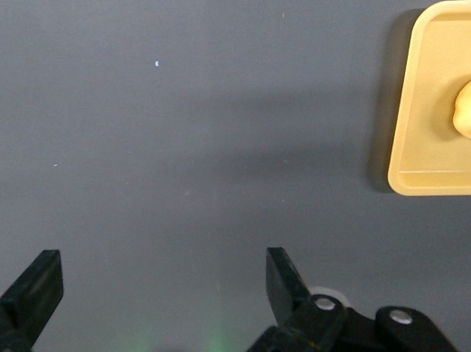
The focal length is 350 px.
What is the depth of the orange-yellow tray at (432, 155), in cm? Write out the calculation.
Physical size ≈ 25.9 cm
Edge pixels: (430, 6), (430, 194)
Size in the image = 194 − 6 = 188 px
Depth = focal length × physical size ÷ size in the image = 350 × 25.9 ÷ 188 = 48.2 cm
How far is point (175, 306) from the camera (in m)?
0.613
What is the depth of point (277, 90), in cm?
48.7
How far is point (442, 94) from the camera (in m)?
0.481
